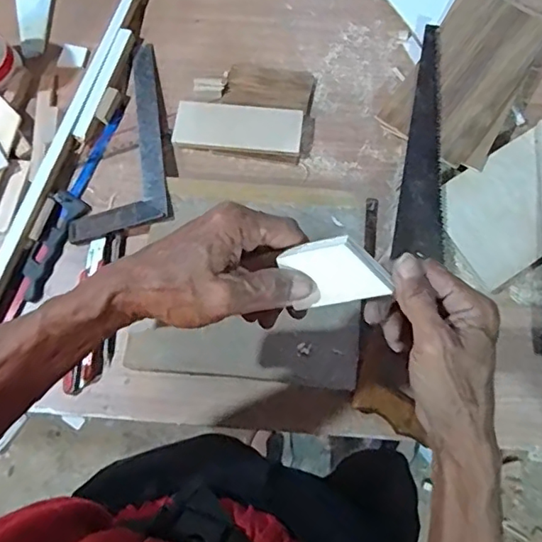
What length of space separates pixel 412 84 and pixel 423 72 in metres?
0.018

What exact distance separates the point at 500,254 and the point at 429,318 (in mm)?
271

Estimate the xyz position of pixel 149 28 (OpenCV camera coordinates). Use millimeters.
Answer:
(-158, -319, 687)

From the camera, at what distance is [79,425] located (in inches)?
52.17

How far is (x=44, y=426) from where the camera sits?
52.44 inches

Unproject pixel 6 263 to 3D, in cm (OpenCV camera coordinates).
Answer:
(-27.9, -1.2, 60.5)

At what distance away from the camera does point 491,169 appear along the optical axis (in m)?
0.581

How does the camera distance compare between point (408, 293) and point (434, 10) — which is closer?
point (408, 293)

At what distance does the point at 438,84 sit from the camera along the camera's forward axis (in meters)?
0.594

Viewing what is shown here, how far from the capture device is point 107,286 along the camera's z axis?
0.347 metres

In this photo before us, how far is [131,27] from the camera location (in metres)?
0.680

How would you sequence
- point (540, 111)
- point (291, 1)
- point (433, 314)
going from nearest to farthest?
point (433, 314)
point (540, 111)
point (291, 1)

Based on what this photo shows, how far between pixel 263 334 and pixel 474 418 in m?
0.265

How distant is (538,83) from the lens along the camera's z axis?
24.22 inches

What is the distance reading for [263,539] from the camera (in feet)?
1.347

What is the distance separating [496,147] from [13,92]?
0.578 meters

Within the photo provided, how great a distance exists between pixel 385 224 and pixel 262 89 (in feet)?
0.743

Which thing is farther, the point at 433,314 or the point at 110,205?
the point at 110,205

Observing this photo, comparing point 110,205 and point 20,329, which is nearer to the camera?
point 20,329

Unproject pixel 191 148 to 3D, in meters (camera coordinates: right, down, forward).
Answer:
(-0.093, -0.146, 0.632)

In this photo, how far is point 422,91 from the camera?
591 mm

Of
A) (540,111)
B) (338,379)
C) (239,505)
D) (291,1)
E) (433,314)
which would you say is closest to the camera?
(433,314)

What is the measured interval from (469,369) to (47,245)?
0.476 metres
